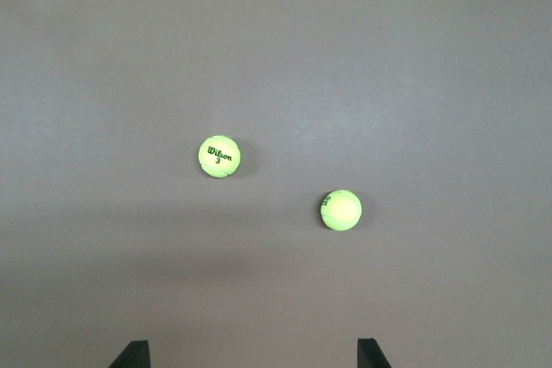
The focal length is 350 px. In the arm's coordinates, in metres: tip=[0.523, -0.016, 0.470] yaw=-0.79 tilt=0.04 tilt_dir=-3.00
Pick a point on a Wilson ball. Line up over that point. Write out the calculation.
Wilson ball: at (220, 156)
Where the gripper would land: (275, 211)
Offset right in the image ≈ -0.083 m
Offset up in the image ≈ 0.096 m
Image right, in the arm's axes = (cos(yaw), sin(yaw)) = (cos(-0.79), sin(-0.79)) = (0.704, -0.710)
Image up, in the arm's axes = (-sin(yaw), cos(yaw)) = (0.710, 0.704)
Move = offset right × image right + offset up × image up = -0.083 × (0.704, -0.710) + 0.096 × (0.710, 0.704) = (0.010, 0.127) m
Target = tip + move = (0.523, -0.016) + (0.010, 0.127) = (0.533, 0.111) m
Length of the move = √(0.010² + 0.127²) = 0.127 m
Lined up already (within 0.02 m)? 0.127 ≥ 0.02, so no
